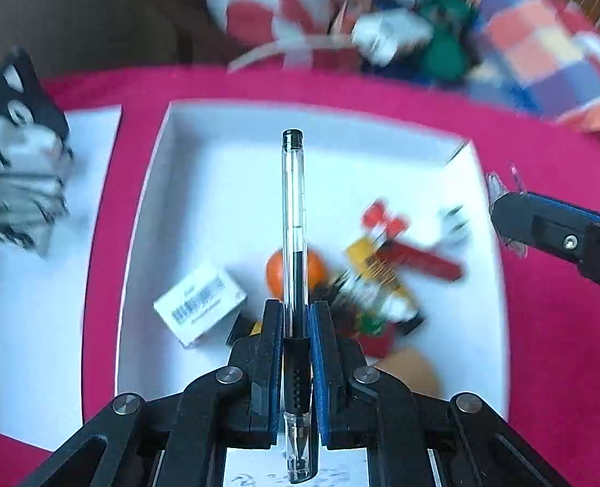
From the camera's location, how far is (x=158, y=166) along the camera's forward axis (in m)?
0.210

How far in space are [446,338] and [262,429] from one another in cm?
20.7

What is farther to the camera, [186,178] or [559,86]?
[559,86]

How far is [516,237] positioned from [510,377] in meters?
0.189

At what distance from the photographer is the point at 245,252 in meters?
0.229

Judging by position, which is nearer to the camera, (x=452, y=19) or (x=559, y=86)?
(x=559, y=86)

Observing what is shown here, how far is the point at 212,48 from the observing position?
27.6 centimetres

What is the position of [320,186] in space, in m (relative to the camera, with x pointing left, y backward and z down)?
(-0.016, -0.256, -0.044)

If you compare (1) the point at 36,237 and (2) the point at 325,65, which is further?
(2) the point at 325,65

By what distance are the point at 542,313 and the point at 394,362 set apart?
0.193 metres

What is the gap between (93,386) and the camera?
0.592 feet

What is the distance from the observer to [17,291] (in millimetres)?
187

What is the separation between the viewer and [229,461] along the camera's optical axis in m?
0.180

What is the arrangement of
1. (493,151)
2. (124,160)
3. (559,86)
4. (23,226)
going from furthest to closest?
(559,86) → (493,151) → (124,160) → (23,226)

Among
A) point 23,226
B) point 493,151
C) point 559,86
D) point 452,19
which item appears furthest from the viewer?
point 452,19

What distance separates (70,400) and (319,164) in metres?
0.263

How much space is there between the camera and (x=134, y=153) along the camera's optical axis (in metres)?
0.242

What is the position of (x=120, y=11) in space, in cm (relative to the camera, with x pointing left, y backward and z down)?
(29.1, -38.4, -37.5)

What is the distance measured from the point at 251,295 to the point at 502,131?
33.3cm

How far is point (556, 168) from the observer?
32.1 cm

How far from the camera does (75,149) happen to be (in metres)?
0.233

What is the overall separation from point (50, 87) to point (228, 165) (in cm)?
23.0

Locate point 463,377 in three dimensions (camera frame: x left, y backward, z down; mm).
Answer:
(-126, -221, 105)
